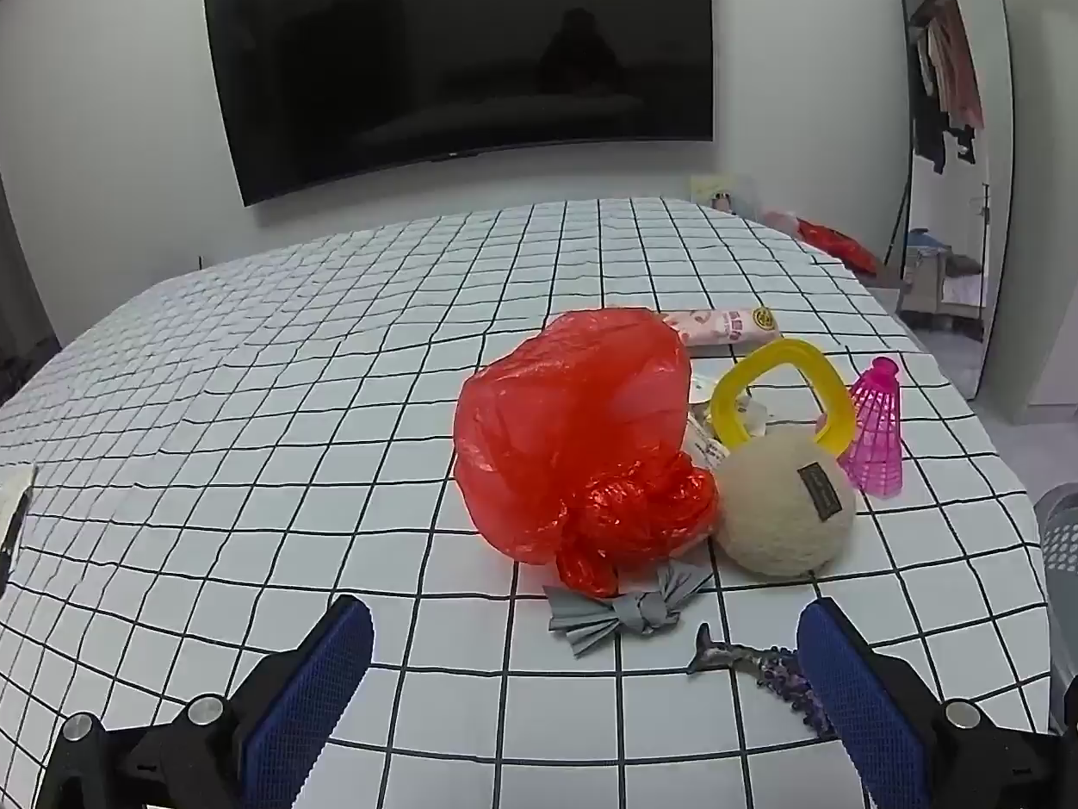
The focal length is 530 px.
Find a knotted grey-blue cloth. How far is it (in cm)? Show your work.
Location: (588, 619)
Opposite edges: (549, 624), (696, 593)
Span in the image = √((696 − 549)² + (624 − 593)²) = 150 px
True span ≈ 6.3 cm
Depth = focal length × true span ÷ span in the image = 530 × 6.3 ÷ 150 = 22.3 cm
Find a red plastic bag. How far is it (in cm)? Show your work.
Location: (574, 471)
Opposite edges: (520, 346), (663, 558)
Span in the image = √((663 − 520)² + (558 − 346)²) = 256 px
True span ≈ 10.2 cm
Depth = focal length × true span ÷ span in the image = 530 × 10.2 ÷ 256 = 21.1 cm
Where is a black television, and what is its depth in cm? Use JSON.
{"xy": [473, 21], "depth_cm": 98.7}
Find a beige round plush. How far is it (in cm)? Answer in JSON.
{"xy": [784, 491], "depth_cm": 20.7}
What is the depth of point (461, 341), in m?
0.407
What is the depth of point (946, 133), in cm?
104.8
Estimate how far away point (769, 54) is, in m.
1.065
